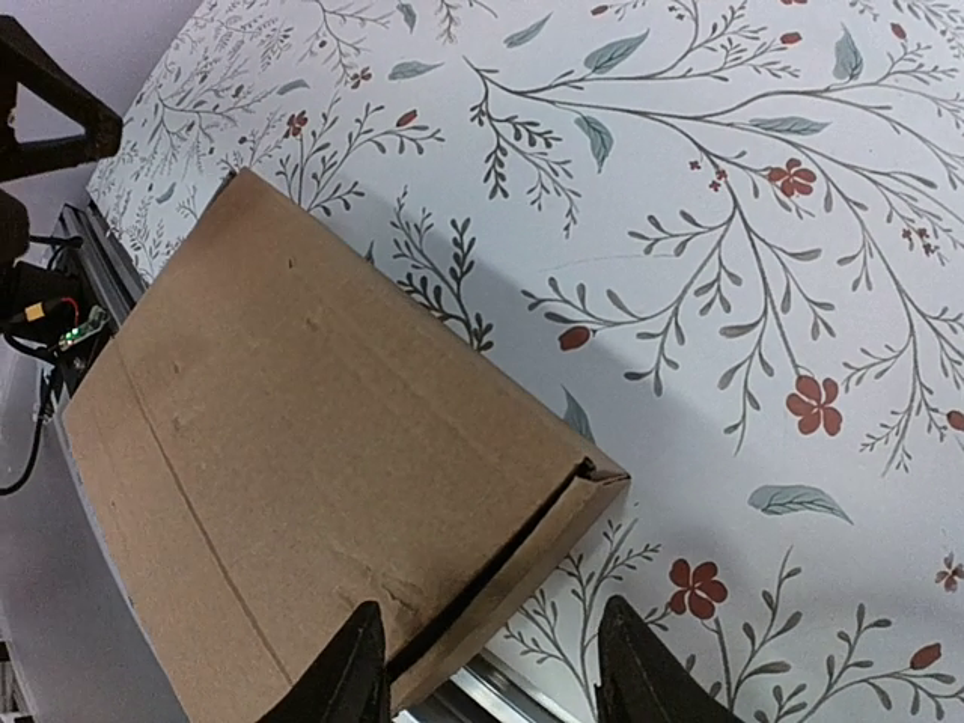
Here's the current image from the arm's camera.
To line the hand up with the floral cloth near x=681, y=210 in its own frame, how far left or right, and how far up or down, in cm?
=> right by 6.4 / up by 6.6
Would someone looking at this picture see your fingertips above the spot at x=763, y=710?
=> yes
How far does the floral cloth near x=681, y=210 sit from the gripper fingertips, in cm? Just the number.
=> 13.4
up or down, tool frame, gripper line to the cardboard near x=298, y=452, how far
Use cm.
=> up by 1.1
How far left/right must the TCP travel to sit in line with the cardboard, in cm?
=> left by 4.9
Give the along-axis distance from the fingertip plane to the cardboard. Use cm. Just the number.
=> 4.3
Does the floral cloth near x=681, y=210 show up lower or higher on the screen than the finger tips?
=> higher
